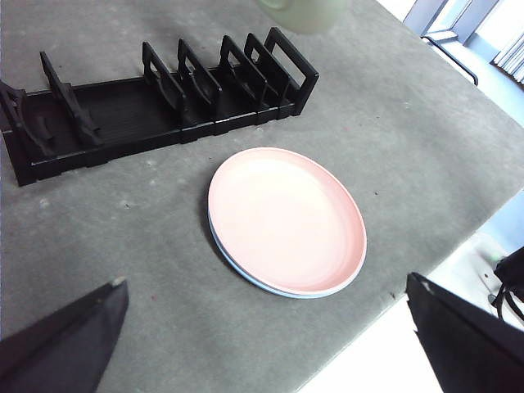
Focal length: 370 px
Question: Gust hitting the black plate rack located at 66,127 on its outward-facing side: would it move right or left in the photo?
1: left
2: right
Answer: 2

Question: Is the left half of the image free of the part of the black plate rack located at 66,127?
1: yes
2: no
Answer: 2

